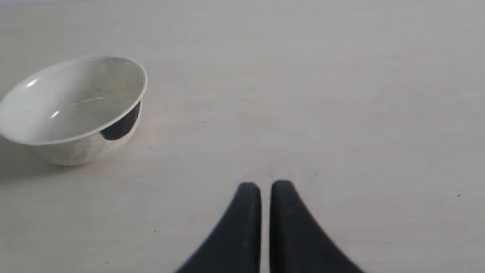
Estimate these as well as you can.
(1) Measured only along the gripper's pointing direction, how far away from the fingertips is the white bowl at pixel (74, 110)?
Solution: I'd say 283mm.
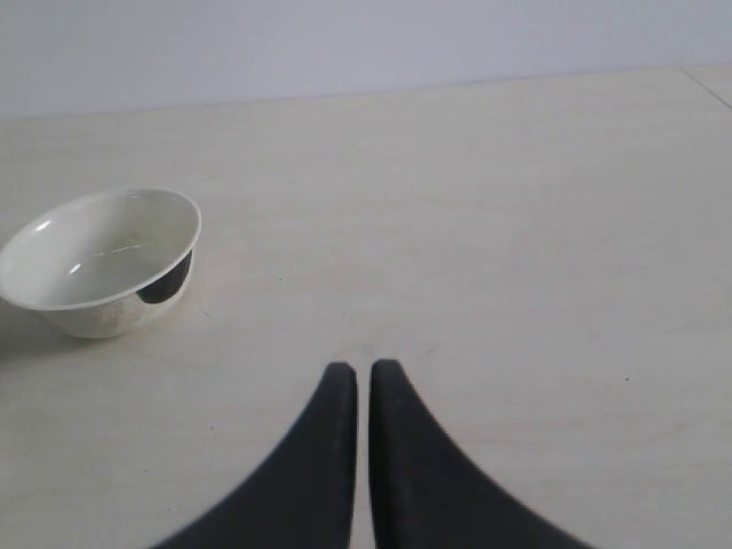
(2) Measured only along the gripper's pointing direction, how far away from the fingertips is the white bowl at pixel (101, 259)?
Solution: I'd say 286mm.
